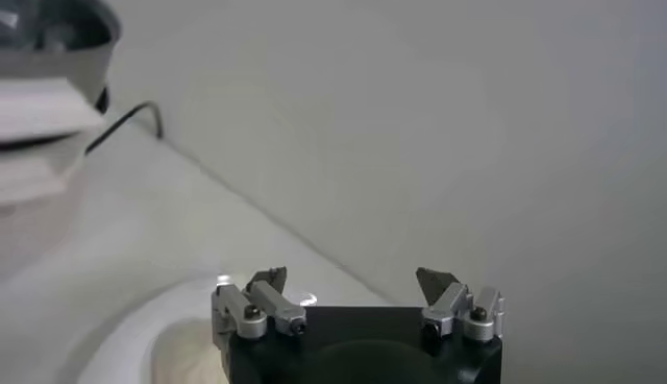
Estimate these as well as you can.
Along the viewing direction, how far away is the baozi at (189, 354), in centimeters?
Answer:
I'd say 32 centimeters.
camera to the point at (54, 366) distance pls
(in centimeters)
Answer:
Estimated at 27 centimeters.
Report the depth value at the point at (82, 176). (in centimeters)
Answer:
The point at (82, 176) sits about 40 centimeters away.
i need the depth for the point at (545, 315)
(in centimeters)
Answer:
About 48 centimeters from the camera.
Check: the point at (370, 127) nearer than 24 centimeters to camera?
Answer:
No
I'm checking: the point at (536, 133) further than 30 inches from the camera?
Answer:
No
